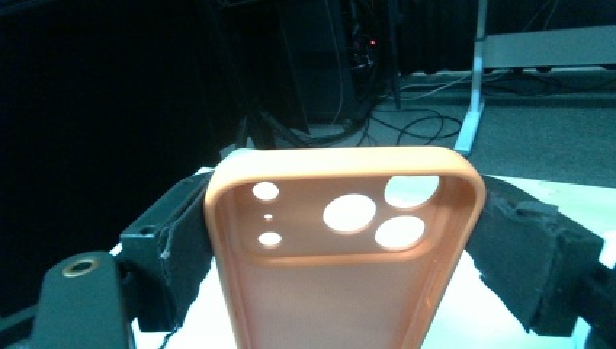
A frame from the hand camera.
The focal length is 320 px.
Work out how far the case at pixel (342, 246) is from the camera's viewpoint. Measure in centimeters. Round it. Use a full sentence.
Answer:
Seen from the camera, the case at pixel (342, 246) lies at a depth of 10 cm.
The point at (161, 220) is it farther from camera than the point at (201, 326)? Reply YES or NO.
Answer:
NO
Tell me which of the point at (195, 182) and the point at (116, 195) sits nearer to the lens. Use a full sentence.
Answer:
Of the point at (195, 182) and the point at (116, 195), the lower depth value goes to the point at (195, 182).
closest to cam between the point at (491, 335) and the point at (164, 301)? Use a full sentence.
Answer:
The nearer to the camera, of the point at (491, 335) and the point at (164, 301), is the point at (164, 301).
